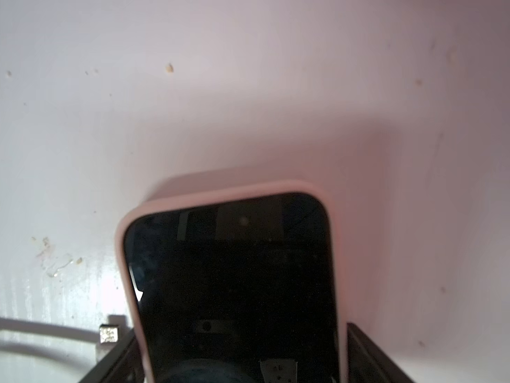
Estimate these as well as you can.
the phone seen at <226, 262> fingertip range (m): 0.04
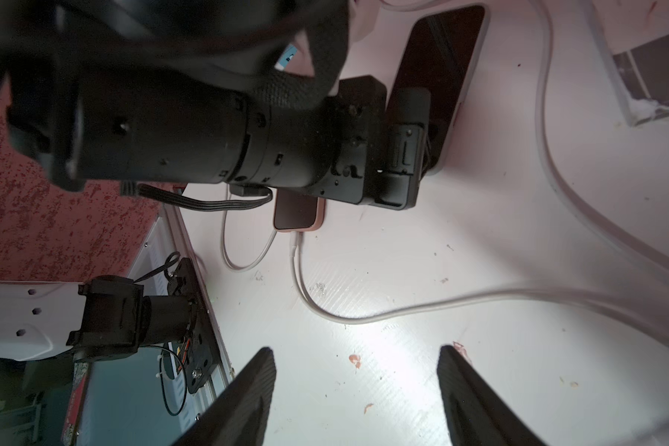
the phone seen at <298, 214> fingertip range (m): 0.22
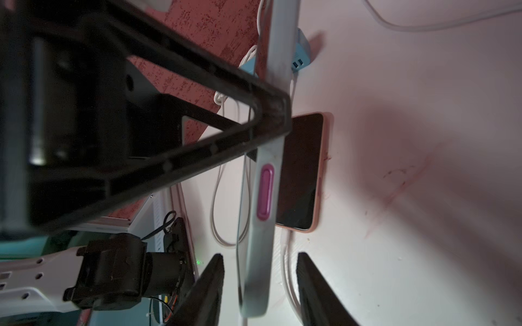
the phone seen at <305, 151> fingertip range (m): 0.17
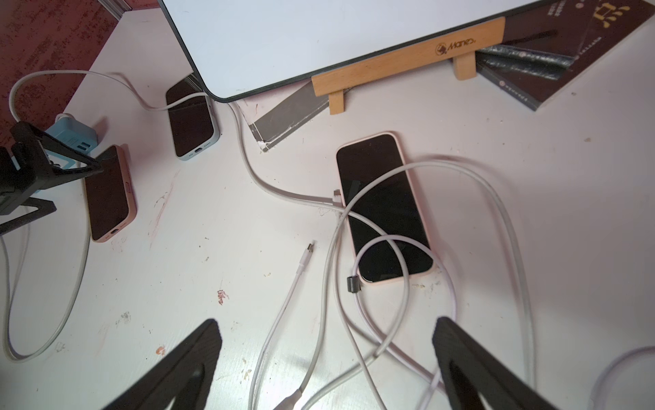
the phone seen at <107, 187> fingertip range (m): 0.44
